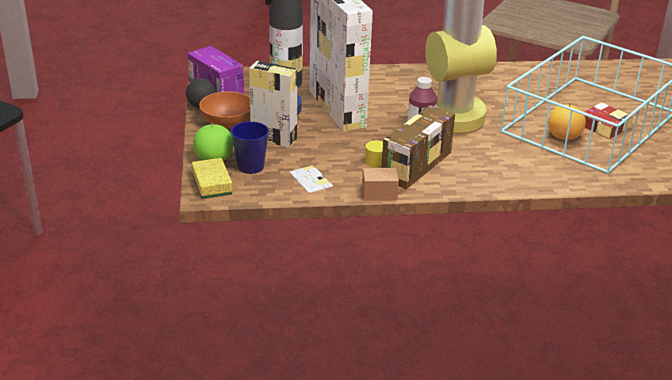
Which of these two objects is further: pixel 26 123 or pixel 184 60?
pixel 184 60

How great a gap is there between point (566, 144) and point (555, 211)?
141.5 centimetres

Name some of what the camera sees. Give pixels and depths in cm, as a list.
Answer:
- box (609,115): 209.5 cm
- card (311,179): 190.0 cm

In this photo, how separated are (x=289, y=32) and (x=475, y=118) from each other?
0.461 m

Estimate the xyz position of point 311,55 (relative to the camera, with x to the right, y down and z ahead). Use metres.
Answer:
(-0.057, -0.305, 2.160)

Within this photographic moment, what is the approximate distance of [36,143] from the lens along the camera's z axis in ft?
11.980

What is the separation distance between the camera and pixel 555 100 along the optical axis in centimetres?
221.0

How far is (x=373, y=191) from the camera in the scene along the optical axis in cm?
183.0

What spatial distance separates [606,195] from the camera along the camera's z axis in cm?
188.1

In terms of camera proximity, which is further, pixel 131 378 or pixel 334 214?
pixel 131 378

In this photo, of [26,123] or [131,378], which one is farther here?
[26,123]

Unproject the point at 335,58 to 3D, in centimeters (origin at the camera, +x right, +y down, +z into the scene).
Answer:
(-0.1, -28.0, 202.1)

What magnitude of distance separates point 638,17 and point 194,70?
329.8 cm

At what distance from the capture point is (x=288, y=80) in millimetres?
1914

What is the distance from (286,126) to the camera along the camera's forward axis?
77.73 inches

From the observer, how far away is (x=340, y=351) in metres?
2.733

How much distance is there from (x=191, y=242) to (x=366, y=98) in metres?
1.288

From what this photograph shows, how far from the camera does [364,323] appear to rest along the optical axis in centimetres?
283.6
